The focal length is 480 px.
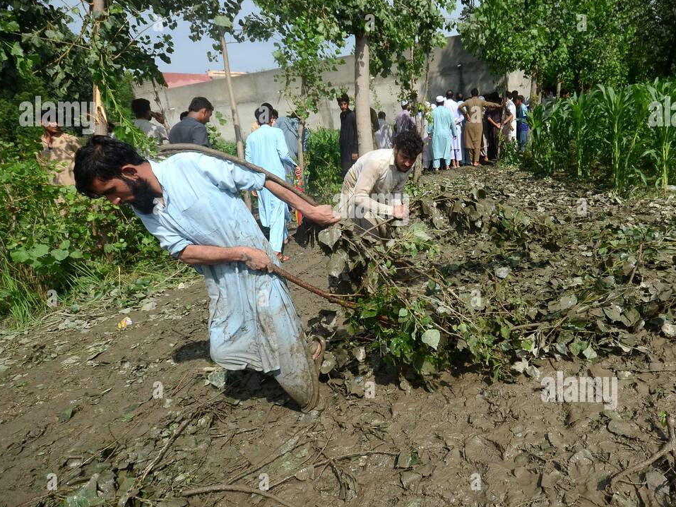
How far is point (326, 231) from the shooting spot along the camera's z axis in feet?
10.2

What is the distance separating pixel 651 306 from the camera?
10.7ft

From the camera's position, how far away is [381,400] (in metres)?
3.21

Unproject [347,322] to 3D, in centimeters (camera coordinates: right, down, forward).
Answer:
(7, 50, 353)

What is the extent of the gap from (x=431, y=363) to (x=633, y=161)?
5.92 m

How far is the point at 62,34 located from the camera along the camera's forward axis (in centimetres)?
537

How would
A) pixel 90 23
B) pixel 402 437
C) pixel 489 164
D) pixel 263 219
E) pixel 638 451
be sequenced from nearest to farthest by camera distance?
pixel 638 451
pixel 402 437
pixel 90 23
pixel 263 219
pixel 489 164

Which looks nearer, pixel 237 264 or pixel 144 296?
pixel 237 264

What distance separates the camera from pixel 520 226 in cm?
457

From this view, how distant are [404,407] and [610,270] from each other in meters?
2.32

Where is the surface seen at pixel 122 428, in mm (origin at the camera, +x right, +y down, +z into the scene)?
(-1469, 1203, 3431)

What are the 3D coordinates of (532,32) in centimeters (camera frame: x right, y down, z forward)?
(434, -491, 1021)

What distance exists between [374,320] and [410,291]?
32 cm

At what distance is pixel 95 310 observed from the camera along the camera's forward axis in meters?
5.44

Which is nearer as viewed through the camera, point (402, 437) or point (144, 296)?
point (402, 437)

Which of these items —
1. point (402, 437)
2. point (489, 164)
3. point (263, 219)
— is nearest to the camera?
point (402, 437)

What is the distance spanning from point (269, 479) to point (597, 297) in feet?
8.47

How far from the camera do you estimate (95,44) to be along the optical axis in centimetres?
504

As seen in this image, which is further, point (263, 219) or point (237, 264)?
point (263, 219)

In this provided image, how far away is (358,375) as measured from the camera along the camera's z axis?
3459mm

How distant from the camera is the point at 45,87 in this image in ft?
19.7

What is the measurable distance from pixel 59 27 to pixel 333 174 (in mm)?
5888

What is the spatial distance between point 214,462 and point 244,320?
34.0 inches
